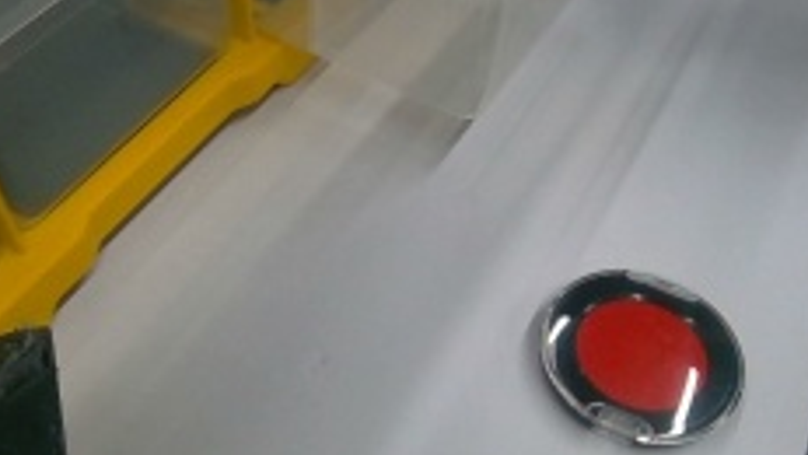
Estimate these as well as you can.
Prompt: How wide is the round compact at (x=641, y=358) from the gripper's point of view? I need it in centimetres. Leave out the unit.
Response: 6.0

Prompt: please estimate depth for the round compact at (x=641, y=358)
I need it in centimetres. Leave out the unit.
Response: 23.4

